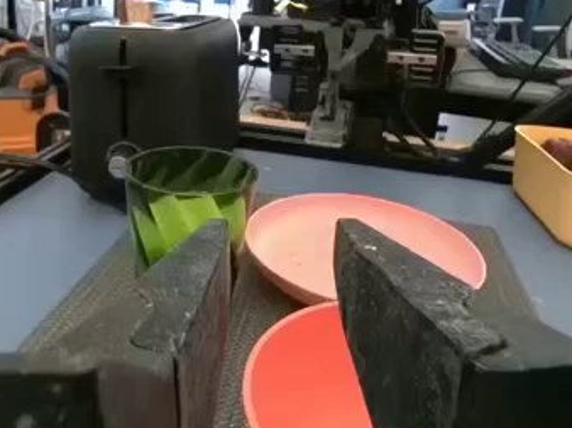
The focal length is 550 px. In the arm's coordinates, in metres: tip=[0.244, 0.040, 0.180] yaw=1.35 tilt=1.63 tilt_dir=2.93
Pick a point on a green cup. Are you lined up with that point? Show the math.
Green cup: pixel (197, 198)
Going straight down, the gripper lands: below the picture
Gap right in the picture ~ -0.032 m
Gap up in the picture ~ 0.206 m
Picture right, in the arm's axes = (cos(yaw), sin(yaw)) = (cos(1.35), sin(1.35)) = (0.219, 0.976)
Picture up, in the arm's axes = (-sin(yaw), cos(yaw)) = (-0.976, 0.219)
Move = gap right * picture right + gap up * picture up = -0.032 * (0.219, 0.976) + 0.206 * (-0.976, 0.219) = (-0.208, 0.014) m
New position = tip + move = (0.244, 0.040) + (-0.208, 0.014) = (0.036, 0.054) m
Length of the move = sqrt((-0.208)**2 + 0.014**2) = 0.208 m
Lined up (within 0.02 m)? 0.208 >= 0.02, so no
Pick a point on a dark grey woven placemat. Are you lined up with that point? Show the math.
Dark grey woven placemat: pixel (261, 305)
Going straight down, the gripper lands: below the picture
Gap right in the picture ~ 0.016 m
Gap up in the picture ~ 0.260 m
Picture right, in the arm's axes = (cos(yaw), sin(yaw)) = (cos(1.35), sin(1.35)) = (0.219, 0.976)
Picture up, in the arm's axes = (-sin(yaw), cos(yaw)) = (-0.976, 0.219)
Move = gap right * picture right + gap up * picture up = 0.016 * (0.219, 0.976) + 0.260 * (-0.976, 0.219) = (-0.250, 0.073) m
New position = tip + move = (0.244, 0.040) + (-0.250, 0.073) = (-0.006, 0.113) m
Length of the move = sqrt((-0.250)**2 + 0.073**2) = 0.260 m
Lined up (within 0.02 m)? 0.260 >= 0.02, so no
